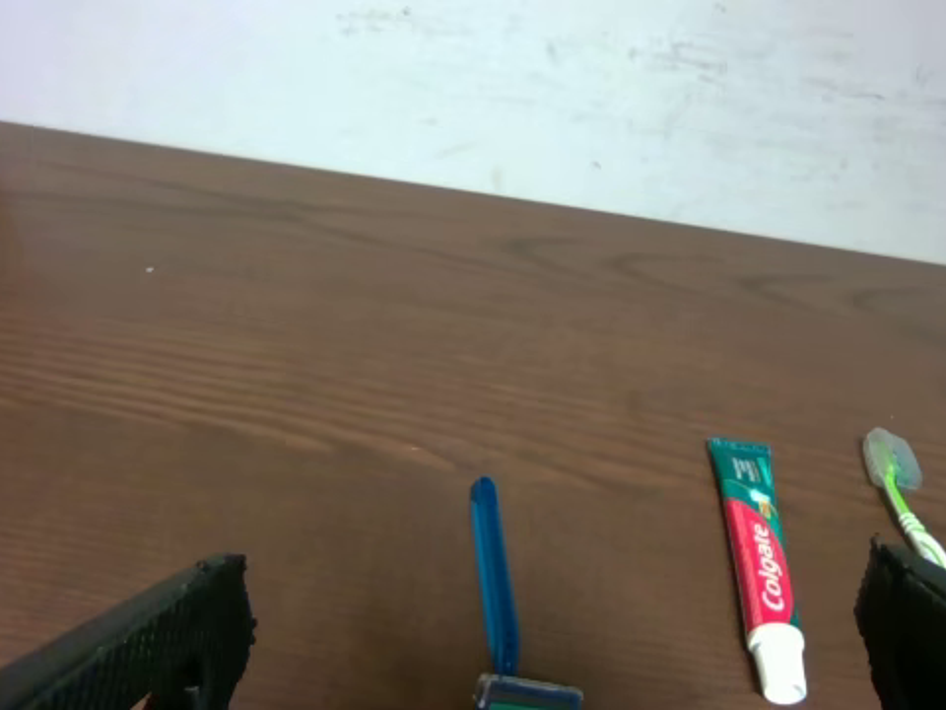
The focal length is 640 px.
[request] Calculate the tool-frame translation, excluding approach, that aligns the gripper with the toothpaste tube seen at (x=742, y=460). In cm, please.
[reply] right 10.5 centimetres, then down 12.6 centimetres
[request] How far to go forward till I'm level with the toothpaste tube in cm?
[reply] 20.9 centimetres
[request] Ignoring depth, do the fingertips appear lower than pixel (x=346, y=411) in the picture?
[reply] yes
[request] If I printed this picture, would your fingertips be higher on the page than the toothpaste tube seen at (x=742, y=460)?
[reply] no
